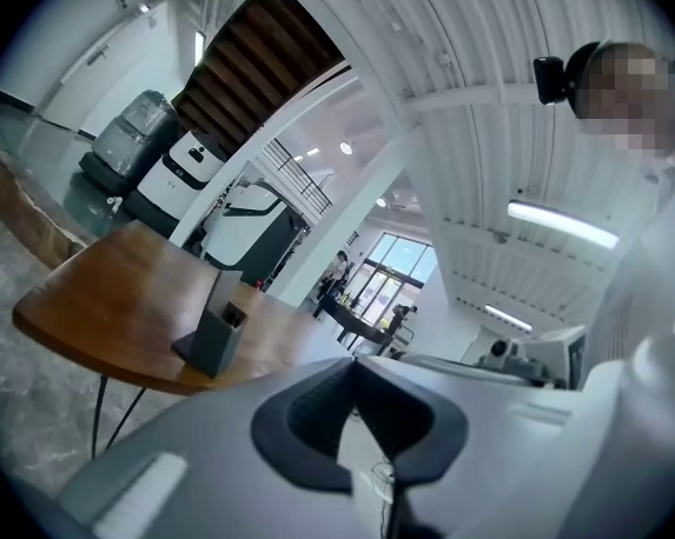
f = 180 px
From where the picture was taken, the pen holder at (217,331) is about 0.23 metres away.
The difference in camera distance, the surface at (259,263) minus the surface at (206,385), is 1.33 metres.
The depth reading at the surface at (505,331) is 3.57 metres.
